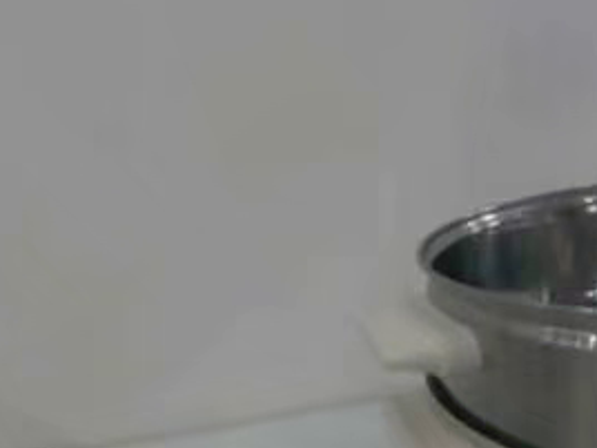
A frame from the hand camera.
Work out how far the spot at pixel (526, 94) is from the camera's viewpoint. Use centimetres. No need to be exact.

It's 73 cm away.

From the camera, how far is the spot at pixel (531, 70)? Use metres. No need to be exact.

The depth is 0.73 m.

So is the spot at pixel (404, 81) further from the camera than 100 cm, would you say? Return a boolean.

False

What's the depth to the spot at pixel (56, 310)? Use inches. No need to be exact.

27 in.

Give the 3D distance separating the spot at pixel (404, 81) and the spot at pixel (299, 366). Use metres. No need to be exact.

Roughly 0.29 m in a straight line.

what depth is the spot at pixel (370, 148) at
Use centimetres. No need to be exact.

It's 71 cm away.

